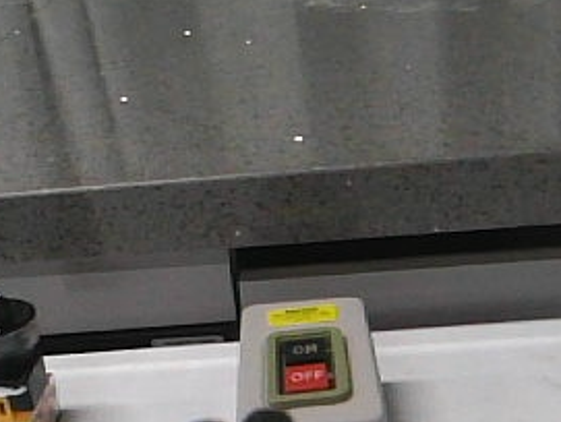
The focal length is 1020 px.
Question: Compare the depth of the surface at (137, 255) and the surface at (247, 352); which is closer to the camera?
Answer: The surface at (247, 352).

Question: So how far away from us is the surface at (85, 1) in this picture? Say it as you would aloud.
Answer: One thousand twenty-five millimetres.

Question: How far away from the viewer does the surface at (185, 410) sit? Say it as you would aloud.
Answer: Four hundred eighty-five millimetres.

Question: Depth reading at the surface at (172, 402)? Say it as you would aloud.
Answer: Four hundred ninety-three millimetres.

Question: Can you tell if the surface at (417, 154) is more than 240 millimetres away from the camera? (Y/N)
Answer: Y.

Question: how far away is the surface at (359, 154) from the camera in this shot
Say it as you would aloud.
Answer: Five hundred sixteen millimetres.

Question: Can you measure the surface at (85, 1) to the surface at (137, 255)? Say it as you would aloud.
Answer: Five hundred seventy-four millimetres.

